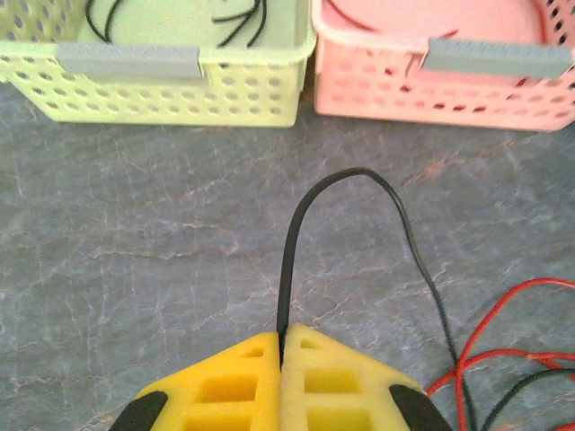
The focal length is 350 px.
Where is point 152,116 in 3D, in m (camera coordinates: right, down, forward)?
(-0.097, -0.074, 0.261)

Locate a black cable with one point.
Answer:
(293, 220)

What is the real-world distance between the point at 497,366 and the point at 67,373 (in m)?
0.26

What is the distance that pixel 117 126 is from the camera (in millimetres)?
276

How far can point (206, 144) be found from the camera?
10.61 inches

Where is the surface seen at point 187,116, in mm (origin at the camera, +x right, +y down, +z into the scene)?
(-71, -74, 260)

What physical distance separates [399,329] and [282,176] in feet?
0.43

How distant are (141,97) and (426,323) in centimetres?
23.8

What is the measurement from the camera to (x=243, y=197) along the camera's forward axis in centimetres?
25.4

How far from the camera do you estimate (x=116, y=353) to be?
0.707 ft

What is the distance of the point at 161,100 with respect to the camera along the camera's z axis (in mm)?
239

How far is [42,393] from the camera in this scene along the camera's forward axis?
20.7cm

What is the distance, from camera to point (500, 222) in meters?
0.25

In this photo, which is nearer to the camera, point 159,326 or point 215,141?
point 159,326

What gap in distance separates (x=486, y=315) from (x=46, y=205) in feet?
1.01

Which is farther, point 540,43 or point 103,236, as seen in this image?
point 540,43

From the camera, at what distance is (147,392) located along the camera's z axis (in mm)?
62

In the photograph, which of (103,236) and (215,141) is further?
(215,141)
